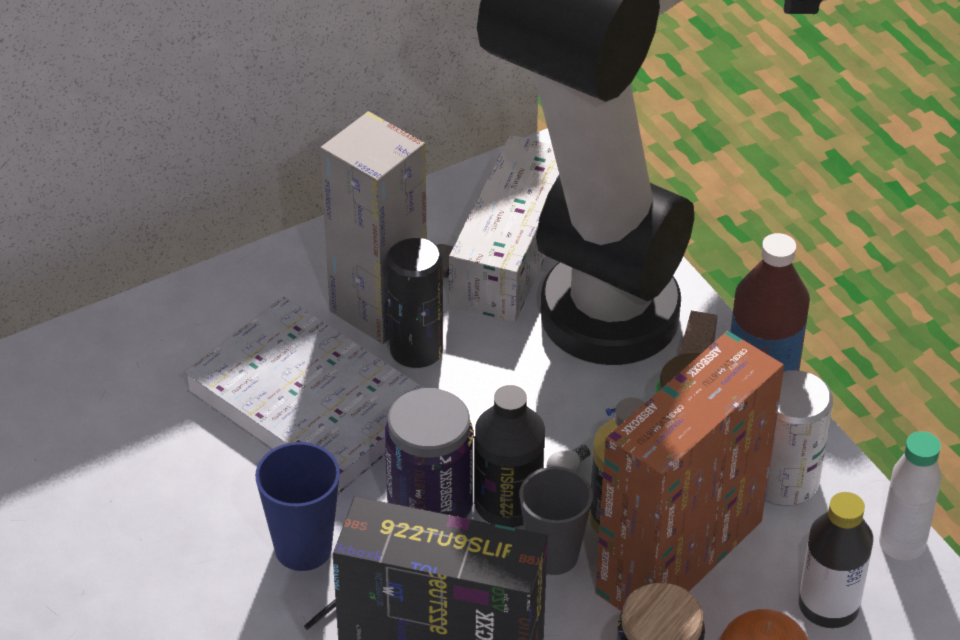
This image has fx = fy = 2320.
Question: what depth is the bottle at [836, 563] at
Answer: About 2.00 m from the camera.

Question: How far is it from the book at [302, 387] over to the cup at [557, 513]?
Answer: 0.29 m

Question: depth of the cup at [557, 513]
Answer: Close to 2.12 m.

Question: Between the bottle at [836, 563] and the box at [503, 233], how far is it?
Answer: Close to 0.52 m.

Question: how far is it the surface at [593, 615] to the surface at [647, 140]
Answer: Close to 1.65 m.

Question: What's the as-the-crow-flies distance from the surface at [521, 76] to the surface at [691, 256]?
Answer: It's about 0.94 m.

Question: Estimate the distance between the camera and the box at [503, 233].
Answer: 2.32 m from the camera.

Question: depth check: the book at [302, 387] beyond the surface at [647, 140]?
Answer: no

